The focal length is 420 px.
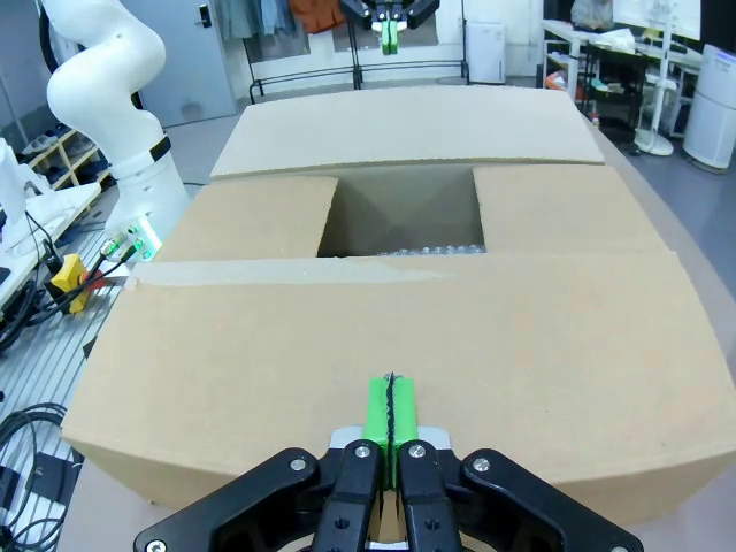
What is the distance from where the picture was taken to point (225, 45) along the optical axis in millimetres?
3313

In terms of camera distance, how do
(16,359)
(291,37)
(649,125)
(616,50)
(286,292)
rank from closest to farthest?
(286,292), (16,359), (616,50), (649,125), (291,37)

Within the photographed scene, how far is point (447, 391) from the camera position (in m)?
0.167

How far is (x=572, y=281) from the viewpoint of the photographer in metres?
0.203

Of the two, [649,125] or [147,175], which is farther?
[649,125]

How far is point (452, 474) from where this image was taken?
0.325ft

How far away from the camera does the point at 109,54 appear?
461mm

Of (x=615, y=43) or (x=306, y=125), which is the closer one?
(x=306, y=125)

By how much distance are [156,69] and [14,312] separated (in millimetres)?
530

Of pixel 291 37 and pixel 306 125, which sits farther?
pixel 291 37

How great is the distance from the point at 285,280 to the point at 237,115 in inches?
152.63

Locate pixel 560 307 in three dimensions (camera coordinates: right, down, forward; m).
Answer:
(0.094, 0.011, 0.191)

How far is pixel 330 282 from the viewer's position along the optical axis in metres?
0.225

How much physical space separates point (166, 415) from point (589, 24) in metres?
3.133

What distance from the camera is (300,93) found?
3.764m

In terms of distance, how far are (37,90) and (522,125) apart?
3.609m

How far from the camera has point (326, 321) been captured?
20.4 cm

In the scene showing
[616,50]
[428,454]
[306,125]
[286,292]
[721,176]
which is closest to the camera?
[428,454]

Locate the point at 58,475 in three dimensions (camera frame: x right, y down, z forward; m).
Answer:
(-0.393, 0.239, 0.380)

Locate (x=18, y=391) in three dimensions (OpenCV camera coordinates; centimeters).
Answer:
(-58.2, 17.5, 49.7)

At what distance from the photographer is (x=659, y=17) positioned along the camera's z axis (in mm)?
1767

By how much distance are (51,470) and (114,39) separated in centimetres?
62.5

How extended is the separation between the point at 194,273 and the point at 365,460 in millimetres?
186
